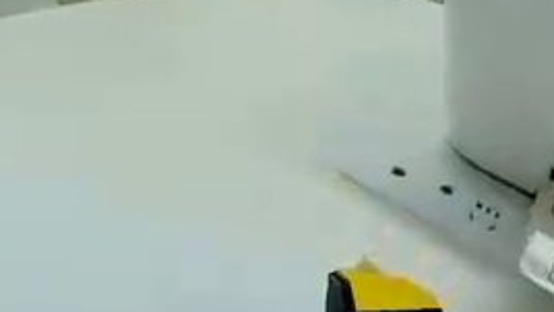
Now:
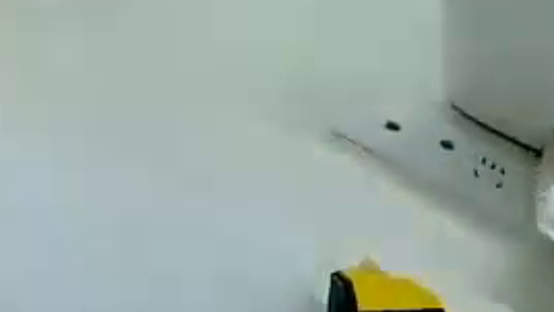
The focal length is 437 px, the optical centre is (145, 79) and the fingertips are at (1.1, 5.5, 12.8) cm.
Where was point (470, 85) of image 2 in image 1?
[470, 130]
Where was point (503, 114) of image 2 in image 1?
[501, 160]
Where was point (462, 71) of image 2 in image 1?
[462, 120]
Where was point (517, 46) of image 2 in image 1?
[514, 101]
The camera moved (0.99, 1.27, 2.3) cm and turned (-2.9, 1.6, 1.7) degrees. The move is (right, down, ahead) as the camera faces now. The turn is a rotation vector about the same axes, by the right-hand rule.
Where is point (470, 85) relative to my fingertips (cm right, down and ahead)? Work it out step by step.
In image 1: (470, 130)
Lens distortion: too large to triangulate
Estimated depth ≈ 20.8 cm
Right of the camera ≈ 19.4 cm
Down from the camera ≈ 0.4 cm
From the fingertips = (right, down, depth) − fingertips = (19.4, 0.4, 20.8) − (1.1, 5.5, 12.8) = (18.3, -5.1, 8.0) cm
If I closed now, would that point be between the fingertips? no
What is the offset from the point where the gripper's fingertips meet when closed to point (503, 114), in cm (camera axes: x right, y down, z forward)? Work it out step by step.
In image 1: (501, 160)
Lens distortion: too large to triangulate
Estimated depth ≈ 18.9 cm
Right of the camera ≈ 20.7 cm
Down from the camera ≈ 2.1 cm
From the fingertips = (right, down, depth) − fingertips = (20.7, 2.1, 18.9) − (1.1, 5.5, 12.8) = (19.6, -3.4, 6.1) cm
If I closed now, would that point be between the fingertips? no
